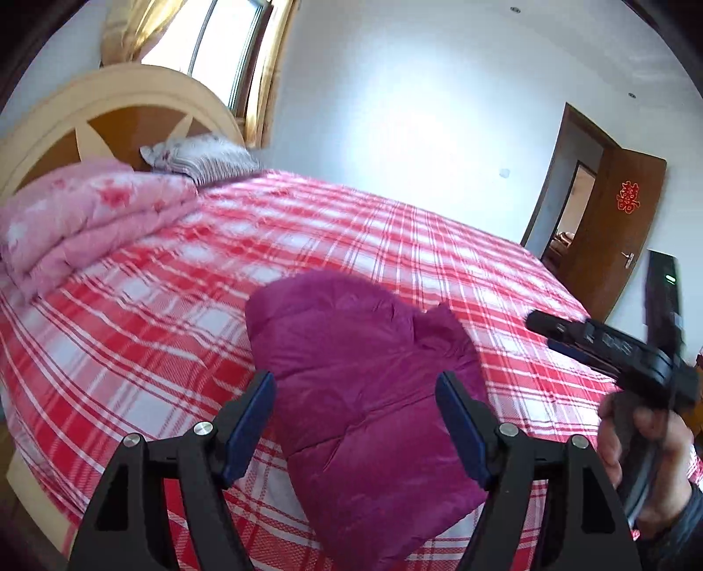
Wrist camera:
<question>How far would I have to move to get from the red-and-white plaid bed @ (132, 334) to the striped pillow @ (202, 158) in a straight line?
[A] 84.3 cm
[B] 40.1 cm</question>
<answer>[A] 84.3 cm</answer>
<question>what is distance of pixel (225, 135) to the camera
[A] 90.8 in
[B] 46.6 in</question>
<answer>[B] 46.6 in</answer>
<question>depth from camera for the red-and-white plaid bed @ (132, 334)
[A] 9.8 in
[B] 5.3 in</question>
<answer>[A] 9.8 in</answer>
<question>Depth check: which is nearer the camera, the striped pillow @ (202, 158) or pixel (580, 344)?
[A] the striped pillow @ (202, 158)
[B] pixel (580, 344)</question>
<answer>[B] pixel (580, 344)</answer>
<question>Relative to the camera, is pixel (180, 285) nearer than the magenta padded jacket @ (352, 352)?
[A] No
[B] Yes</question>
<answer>[A] No</answer>
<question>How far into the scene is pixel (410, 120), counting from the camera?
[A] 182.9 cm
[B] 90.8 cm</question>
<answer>[A] 182.9 cm</answer>
